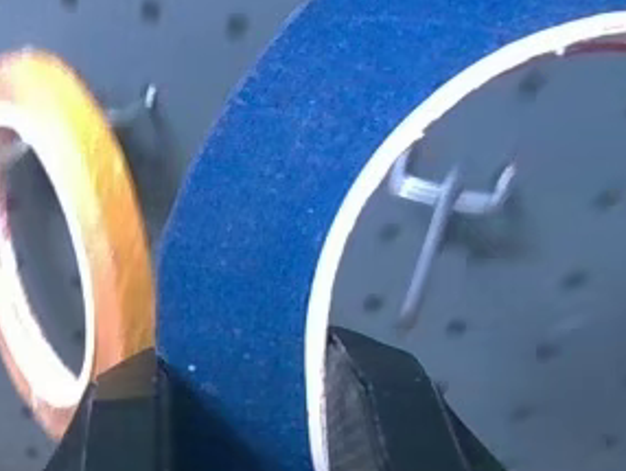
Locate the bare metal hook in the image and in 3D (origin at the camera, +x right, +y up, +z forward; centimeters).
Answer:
(438, 207), at (3.2, 0.7, 23.7)

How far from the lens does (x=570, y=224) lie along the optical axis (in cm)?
23.4

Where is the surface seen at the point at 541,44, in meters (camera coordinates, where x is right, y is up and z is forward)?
(0.025, 0.021, 0.101)

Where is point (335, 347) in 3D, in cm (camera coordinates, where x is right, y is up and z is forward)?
(0.2, -1.2, 9.6)

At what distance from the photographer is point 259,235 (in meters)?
0.10

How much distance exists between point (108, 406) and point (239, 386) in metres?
0.02

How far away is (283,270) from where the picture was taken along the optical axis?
0.317 ft

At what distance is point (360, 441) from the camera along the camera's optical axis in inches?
3.25

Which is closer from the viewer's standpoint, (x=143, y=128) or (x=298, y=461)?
(x=298, y=461)

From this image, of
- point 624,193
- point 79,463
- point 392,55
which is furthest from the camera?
point 624,193

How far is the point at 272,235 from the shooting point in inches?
3.82

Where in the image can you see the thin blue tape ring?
(274, 316)

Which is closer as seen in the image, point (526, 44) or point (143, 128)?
point (526, 44)

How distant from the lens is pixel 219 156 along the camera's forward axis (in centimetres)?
9.9

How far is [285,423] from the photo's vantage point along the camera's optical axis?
93 mm

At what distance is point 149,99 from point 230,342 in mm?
166

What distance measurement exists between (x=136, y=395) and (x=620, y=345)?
0.19 m

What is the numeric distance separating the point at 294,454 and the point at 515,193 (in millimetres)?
153

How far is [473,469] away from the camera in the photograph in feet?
0.25
